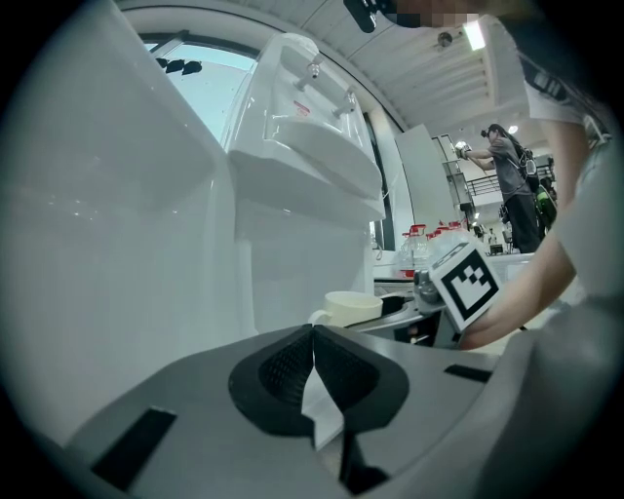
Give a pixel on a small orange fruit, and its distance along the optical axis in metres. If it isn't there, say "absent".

absent

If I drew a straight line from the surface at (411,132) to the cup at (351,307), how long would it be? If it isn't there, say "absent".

2.222 meters

